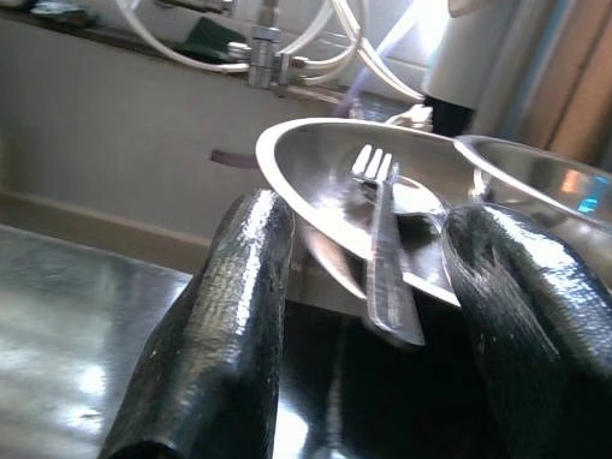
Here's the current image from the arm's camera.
depth to the point at (532, 227): 79 millimeters
depth to the point at (261, 69): 415 millimeters
depth to the point at (480, 124): 376 millimeters
depth to the point at (527, 105): 351 millimeters
depth to the point at (452, 67): 443 millimeters
depth to the point at (580, 90): 337 millimeters
the point at (554, 113) range from camera: 347 millimeters
the point at (527, 105) ↔ the point at (532, 227) distance: 313 millimeters
